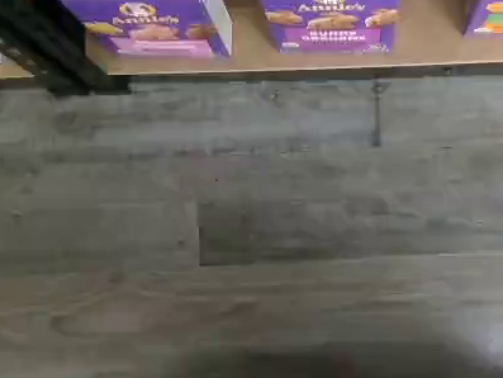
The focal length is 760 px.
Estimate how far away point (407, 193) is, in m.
0.99
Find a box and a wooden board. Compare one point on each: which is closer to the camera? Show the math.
Box: pixel (351, 18), depth: about 80.9 cm
Wooden board: pixel (433, 8), depth: about 91.5 cm
Depths: 80.9 < 91.5
Closer: box
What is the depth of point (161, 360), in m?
0.99
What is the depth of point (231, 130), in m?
0.99
